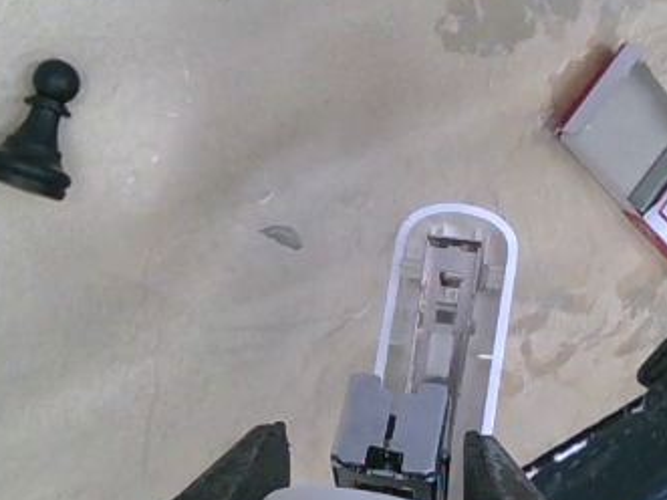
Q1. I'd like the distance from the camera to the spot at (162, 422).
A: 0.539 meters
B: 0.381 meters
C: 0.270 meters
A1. C

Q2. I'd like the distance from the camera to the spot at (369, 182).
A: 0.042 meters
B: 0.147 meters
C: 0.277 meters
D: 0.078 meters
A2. C

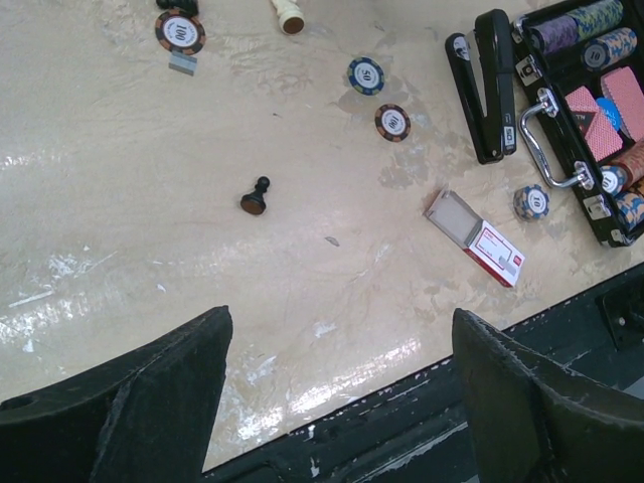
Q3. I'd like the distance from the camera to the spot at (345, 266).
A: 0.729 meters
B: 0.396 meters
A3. B

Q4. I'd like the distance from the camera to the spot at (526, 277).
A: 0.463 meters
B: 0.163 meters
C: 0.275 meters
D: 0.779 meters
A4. A

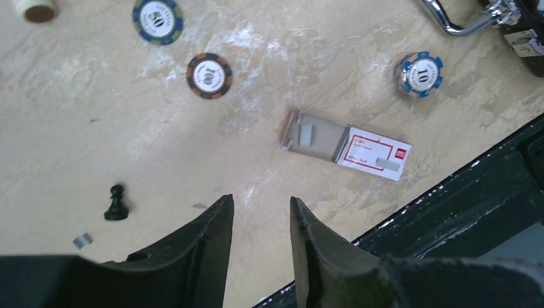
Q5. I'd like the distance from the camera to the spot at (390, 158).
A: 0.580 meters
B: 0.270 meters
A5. B

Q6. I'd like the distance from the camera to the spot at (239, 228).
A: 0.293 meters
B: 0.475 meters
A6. A

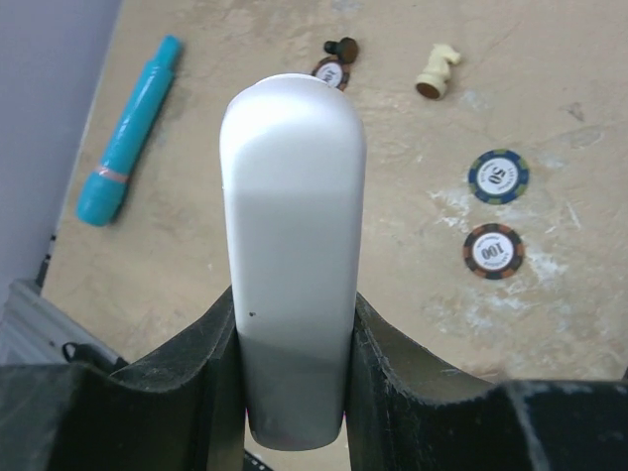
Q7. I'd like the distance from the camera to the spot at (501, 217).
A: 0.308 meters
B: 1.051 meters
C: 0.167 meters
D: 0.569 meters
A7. A

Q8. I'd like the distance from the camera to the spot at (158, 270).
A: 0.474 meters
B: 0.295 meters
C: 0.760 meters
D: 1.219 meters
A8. A

